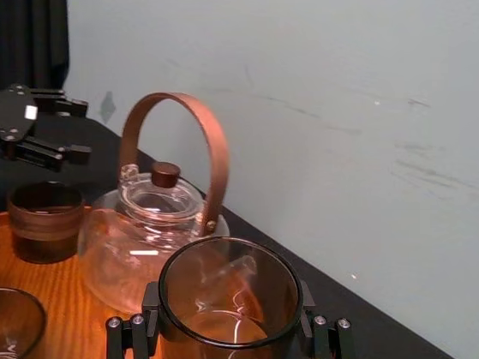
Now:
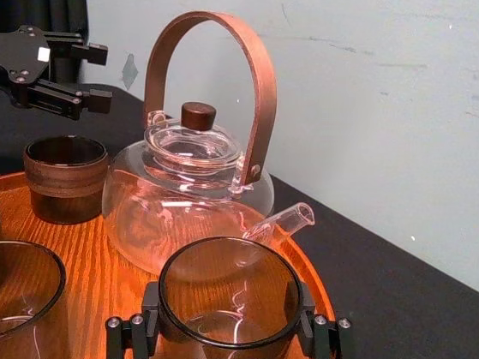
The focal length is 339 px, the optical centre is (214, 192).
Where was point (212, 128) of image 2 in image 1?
[176, 185]
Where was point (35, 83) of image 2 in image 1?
[22, 140]
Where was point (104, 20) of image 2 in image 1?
[86, 58]
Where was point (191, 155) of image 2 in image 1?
[158, 210]
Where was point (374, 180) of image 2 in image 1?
[322, 224]
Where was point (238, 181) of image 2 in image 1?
[197, 233]
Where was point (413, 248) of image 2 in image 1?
[353, 285]
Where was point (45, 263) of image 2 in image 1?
[28, 307]
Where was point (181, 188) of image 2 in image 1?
[148, 238]
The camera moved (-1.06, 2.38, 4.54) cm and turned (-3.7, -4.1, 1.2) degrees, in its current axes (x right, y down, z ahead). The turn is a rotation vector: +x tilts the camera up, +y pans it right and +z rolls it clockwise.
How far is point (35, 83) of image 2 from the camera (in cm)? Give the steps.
In image 1: (22, 140)
Lens distortion: small
Corrected for the turn = (22, 140) rotated by (3.7, 4.1, -1.2) degrees = (50, 123)
Parallax in y = 123 − 83 = 40 px
Pixels from centre = 123 − 192 = -69 px
Depth = (focal length × move down − pixels from centre × move ahead) / parallax = (339 × 2.38 − (-69) × 4.54) / 40 = (806.82 − (-313.26)) / 40 = 1120.08 / 40 = 28.0 cm
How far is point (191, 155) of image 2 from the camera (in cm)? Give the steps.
In image 1: (158, 210)
Lens distortion: small
Corrected for the turn = (158, 210) rotated by (3.7, 4.1, -1.2) degrees = (183, 189)
Parallax in y = 189 − 155 = 34 px
Pixels from centre = 189 − 192 = -3 px
Depth = (focal length × move down − pixels from centre × move ahead) / parallax = (339 × 2.38 − (-3) × 4.54) / 34 = (806.82 − (-13.62)) / 34 = 820.44 / 34 = 24.1 cm
